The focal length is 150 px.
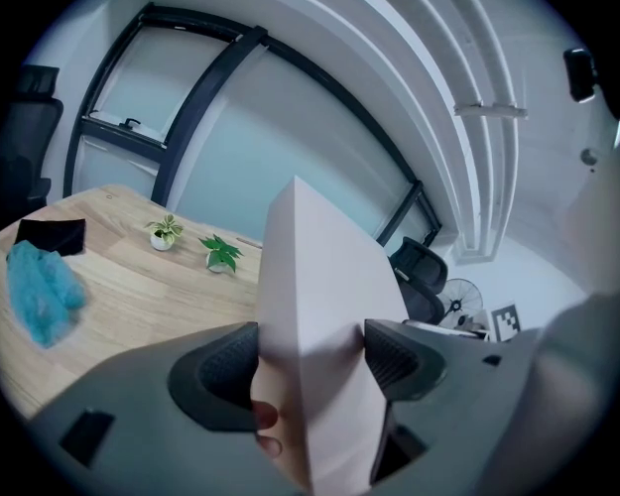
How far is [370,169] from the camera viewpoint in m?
1.030

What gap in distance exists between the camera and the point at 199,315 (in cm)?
24.1

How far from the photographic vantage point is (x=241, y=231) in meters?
0.958

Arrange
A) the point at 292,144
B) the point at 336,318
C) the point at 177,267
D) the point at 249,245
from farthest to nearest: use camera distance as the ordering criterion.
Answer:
the point at 292,144 → the point at 249,245 → the point at 177,267 → the point at 336,318

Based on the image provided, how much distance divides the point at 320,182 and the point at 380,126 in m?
0.618

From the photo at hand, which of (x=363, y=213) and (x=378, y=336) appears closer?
(x=378, y=336)

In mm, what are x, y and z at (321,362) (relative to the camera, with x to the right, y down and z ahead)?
(6, 56, 63)

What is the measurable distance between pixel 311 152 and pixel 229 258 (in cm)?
84.9

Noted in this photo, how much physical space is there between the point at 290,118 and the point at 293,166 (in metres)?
0.297

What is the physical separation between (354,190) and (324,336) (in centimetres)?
116.8

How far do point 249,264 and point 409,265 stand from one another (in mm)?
712

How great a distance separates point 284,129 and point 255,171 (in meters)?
0.309

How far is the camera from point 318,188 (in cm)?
99.1

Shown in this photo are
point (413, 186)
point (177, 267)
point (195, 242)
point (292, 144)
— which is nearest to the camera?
point (177, 267)

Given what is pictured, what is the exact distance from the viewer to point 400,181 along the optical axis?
1.161 metres

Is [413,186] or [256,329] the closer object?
[256,329]

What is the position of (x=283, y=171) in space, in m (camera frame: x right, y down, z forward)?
(-0.168, -0.483, 0.866)

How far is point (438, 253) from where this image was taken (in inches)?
60.15

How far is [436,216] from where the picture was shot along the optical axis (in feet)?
4.884

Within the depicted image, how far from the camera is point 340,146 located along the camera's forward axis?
890mm

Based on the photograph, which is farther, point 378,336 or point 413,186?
point 413,186

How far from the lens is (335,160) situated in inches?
36.52

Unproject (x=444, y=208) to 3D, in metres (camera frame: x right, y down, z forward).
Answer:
(1.399, -0.404, 1.210)
